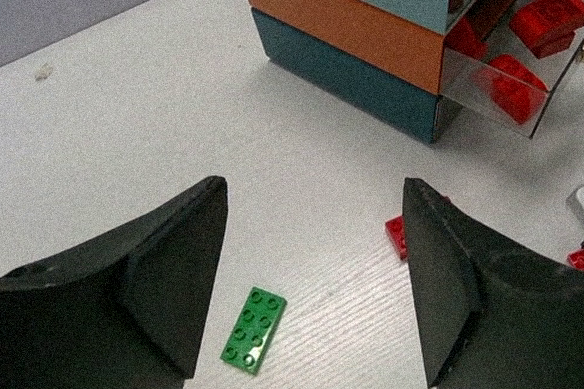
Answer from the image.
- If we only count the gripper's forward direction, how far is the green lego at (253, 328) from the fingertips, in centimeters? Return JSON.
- {"answer_cm": 3.9}
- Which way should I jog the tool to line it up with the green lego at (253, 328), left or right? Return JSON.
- {"answer": "left"}
